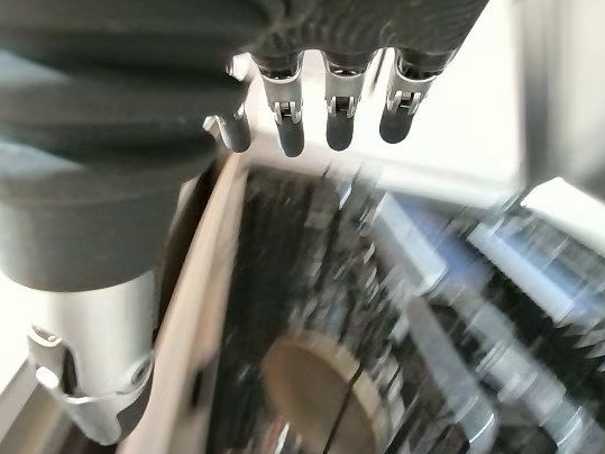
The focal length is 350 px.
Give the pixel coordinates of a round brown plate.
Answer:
[322, 400]

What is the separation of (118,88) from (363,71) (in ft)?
0.380

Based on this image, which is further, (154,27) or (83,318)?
(83,318)

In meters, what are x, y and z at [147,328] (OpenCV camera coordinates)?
(-0.037, 0.024, 0.082)

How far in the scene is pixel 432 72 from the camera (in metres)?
0.123

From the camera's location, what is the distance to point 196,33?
0.168 feet

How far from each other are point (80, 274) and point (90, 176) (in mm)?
22

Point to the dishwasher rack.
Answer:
(474, 330)

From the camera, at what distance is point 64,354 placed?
74 millimetres

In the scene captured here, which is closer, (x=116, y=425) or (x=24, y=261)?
(x=24, y=261)

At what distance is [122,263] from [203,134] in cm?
2.9

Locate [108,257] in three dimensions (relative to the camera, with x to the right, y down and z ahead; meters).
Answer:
(-0.036, 0.006, 0.063)

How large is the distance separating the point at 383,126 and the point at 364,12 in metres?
0.101

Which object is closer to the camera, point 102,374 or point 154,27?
point 154,27

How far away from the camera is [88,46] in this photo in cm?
4.5

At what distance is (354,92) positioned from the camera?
158 millimetres

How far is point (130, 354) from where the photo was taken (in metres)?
0.081

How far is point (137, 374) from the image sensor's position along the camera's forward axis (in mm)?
86

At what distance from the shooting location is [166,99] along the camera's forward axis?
53mm
